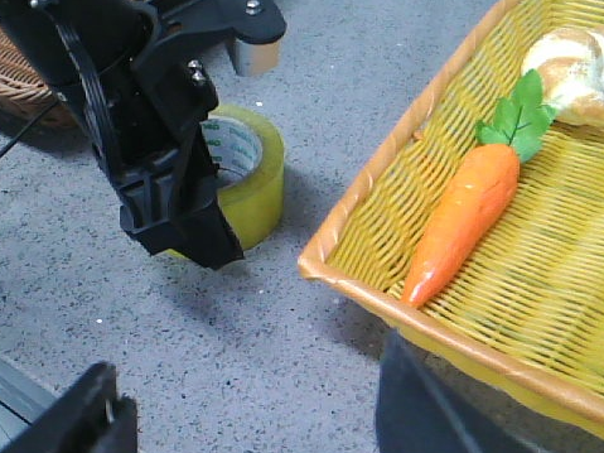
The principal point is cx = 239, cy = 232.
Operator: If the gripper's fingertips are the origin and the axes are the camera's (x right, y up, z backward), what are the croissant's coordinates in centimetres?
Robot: (23.7, 15.1, -32.4)
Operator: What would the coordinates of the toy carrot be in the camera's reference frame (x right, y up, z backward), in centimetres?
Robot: (14.9, 2.6, -38.7)
